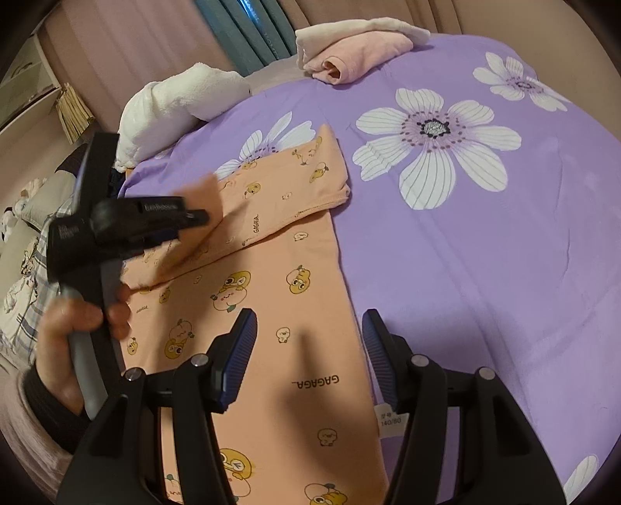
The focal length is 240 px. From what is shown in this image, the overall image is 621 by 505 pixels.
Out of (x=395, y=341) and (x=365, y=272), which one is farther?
(x=365, y=272)

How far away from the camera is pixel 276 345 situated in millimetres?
163

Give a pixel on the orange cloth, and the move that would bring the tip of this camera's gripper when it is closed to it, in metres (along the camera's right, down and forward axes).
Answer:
[205,202], offset (-0.111, -0.090, 0.099)

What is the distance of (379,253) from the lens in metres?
0.18

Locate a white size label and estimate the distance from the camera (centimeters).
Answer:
[388, 418], 10.8 centimeters

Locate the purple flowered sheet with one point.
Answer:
(485,241)

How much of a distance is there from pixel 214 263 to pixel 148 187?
19.42 inches

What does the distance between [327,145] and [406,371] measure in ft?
0.81

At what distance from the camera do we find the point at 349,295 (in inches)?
6.58

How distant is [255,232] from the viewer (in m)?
0.25

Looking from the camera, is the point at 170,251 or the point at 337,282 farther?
the point at 170,251

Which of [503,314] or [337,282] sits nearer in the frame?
[503,314]

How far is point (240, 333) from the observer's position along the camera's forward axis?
0.311 ft

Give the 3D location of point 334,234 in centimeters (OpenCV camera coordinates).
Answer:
(1.9, -1.6, 20.0)

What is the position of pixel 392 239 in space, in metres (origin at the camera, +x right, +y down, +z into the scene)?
(0.064, -0.011, 0.179)

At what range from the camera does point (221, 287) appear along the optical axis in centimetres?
22.1

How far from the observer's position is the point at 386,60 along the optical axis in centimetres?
34.0

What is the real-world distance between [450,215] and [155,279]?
35.3 cm

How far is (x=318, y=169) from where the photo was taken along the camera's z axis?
23.3cm

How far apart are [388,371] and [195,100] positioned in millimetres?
571
